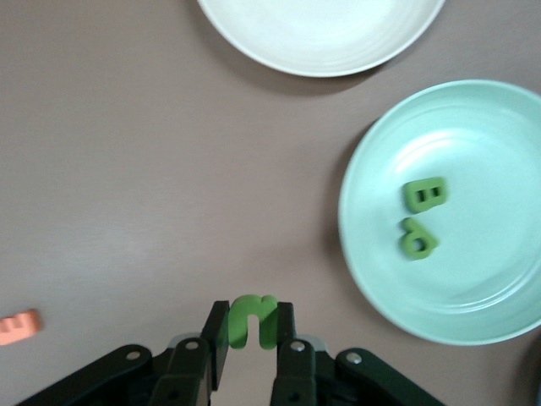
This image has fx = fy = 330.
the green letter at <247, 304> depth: 153 mm.
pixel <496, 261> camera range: 265 mm.
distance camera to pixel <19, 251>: 265 mm.
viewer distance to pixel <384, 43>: 252 mm.
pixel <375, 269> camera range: 259 mm.
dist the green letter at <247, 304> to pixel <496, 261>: 224 mm.
